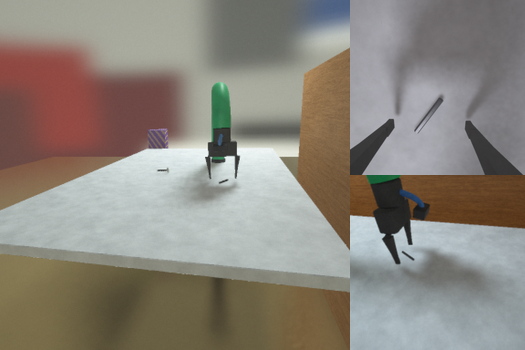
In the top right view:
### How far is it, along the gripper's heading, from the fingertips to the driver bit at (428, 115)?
Around 8mm.

